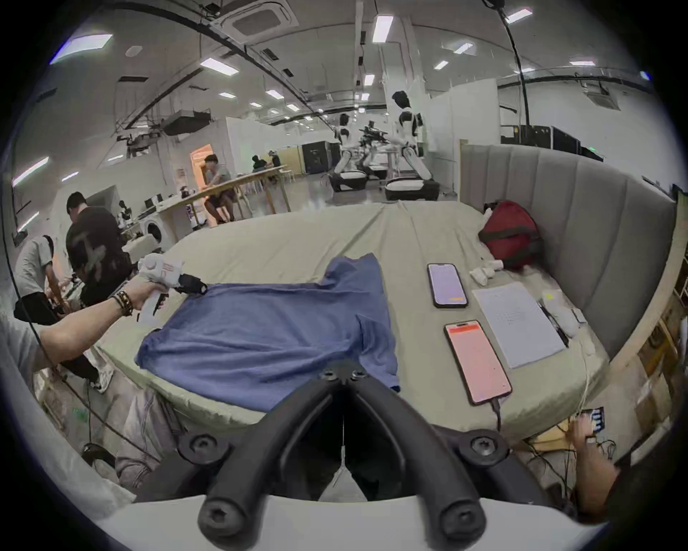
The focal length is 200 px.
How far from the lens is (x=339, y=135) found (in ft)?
10.263

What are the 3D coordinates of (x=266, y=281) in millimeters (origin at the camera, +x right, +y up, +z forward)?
(-222, -17, 558)

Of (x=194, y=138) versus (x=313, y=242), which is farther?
(x=194, y=138)

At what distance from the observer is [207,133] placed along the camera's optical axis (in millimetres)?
4945

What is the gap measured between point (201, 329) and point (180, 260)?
0.733m

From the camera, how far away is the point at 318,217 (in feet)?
3.313

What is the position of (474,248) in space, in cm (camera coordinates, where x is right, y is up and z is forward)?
(42.6, 9.0, 57.0)

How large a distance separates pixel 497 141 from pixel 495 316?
2.546 meters

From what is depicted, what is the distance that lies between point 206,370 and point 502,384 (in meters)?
0.523

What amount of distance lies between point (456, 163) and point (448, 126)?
652mm

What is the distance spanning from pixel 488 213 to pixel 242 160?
7914mm

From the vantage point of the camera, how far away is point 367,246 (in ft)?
2.158

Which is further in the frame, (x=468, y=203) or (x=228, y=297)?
(x=468, y=203)

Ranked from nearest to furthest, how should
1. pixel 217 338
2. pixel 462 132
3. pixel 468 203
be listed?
pixel 217 338 → pixel 468 203 → pixel 462 132

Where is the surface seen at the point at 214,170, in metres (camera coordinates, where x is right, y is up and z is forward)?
(-2.053, 1.657, 2.513)

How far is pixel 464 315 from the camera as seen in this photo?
1.197ft

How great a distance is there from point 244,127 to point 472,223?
28.296 feet

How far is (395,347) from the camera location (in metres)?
0.335

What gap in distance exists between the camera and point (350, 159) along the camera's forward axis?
11.583 feet

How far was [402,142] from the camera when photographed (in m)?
1.958

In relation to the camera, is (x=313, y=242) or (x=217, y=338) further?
(x=313, y=242)

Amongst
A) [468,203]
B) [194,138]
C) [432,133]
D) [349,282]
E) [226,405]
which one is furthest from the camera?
[194,138]

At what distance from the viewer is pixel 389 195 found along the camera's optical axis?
2433mm
